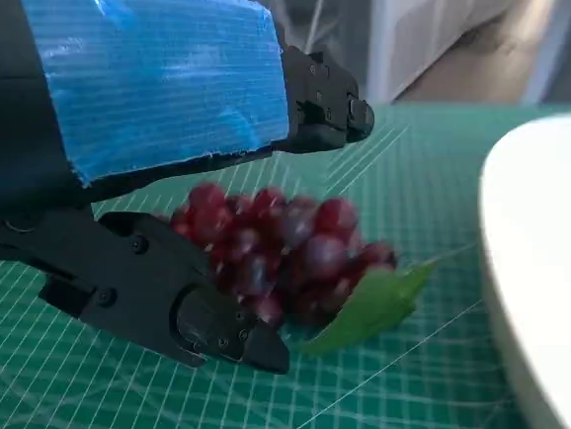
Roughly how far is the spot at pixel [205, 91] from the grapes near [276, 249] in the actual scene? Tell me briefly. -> About 11.0 cm apart.
